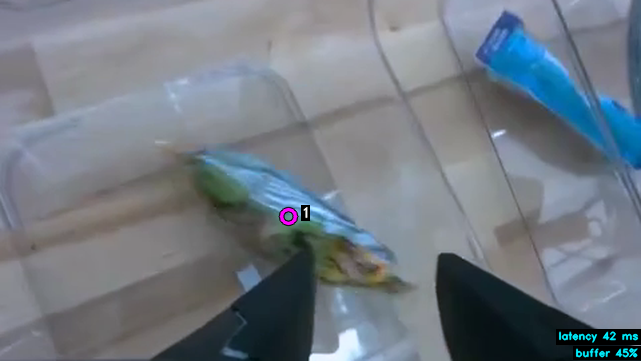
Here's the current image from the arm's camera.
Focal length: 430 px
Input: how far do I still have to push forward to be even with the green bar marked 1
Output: About 93 mm.
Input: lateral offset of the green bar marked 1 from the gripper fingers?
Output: 34 mm to the left.
